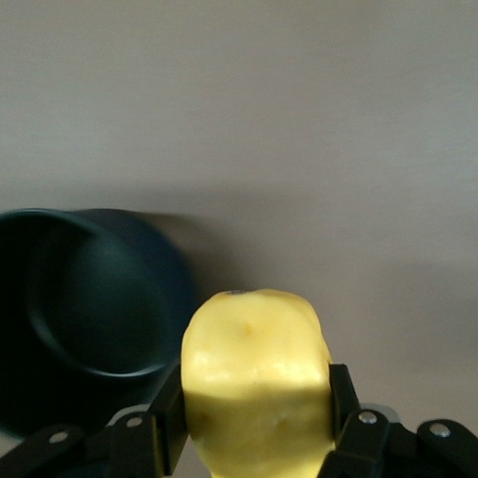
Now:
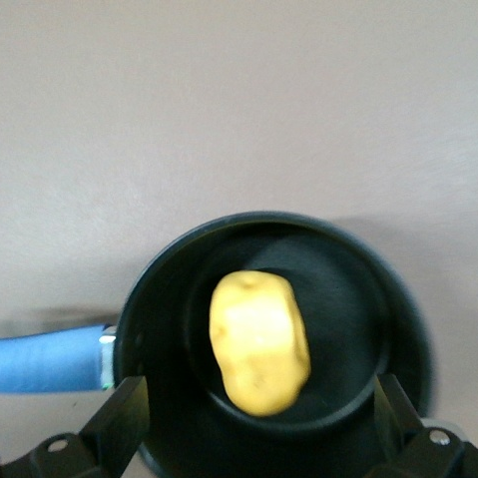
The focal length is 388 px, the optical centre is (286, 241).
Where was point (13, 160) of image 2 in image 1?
out of view
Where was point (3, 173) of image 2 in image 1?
out of view
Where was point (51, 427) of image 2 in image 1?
out of view
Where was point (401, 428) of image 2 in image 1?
on the gripper
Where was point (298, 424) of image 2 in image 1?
[117, 371]
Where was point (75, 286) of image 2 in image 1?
out of view
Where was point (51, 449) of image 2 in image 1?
on the gripper
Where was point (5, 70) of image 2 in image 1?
out of view
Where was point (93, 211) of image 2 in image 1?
out of view
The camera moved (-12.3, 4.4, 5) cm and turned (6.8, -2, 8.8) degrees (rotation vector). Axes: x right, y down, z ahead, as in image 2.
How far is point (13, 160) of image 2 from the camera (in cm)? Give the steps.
Match in image 1: out of view, so can't triangulate
Depth by eye: about 29.8 cm
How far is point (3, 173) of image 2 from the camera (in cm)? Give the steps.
Match in image 1: out of view, so can't triangulate
Depth by eye: about 29.9 cm
